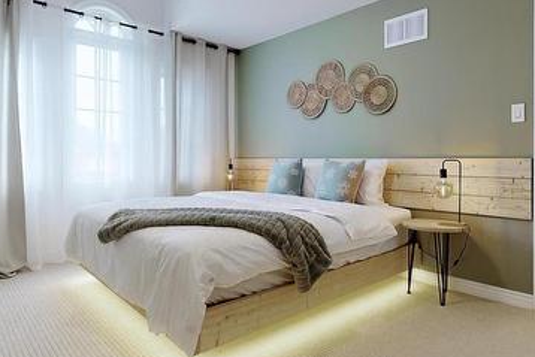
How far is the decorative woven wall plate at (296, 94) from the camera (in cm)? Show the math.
Edges: (297, 79), (297, 109)
Real span ≈ 33.6 cm
Span in the image = 109 - 79 = 30 px
Focal length ≈ 380 px
Depth = focal length * real span / span in the image = 380 * 33.6 / 30 = 425.6 cm
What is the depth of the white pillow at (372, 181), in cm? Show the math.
Edges: (374, 158), (370, 205)
Real span ≈ 40.0 cm
Span in the image = sqrt((374 - 370)^2 + (205 - 158)^2) = 47 px
Depth = focal length * real span / span in the image = 380 * 40.0 / 47 = 323.4 cm
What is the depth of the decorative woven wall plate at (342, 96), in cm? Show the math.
Edges: (342, 82), (342, 113)
Real span ≈ 31.5 cm
Span in the image = 113 - 82 = 31 px
Depth = focal length * real span / span in the image = 380 * 31.5 / 31 = 386.1 cm
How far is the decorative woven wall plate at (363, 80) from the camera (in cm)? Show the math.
Edges: (375, 65), (353, 95)
Real span ≈ 35.6 cm
Span in the image = sqrt((375 - 353)^2 + (95 - 65)^2) = 37 px
Depth = focal length * real span / span in the image = 380 * 35.6 / 37 = 365.6 cm
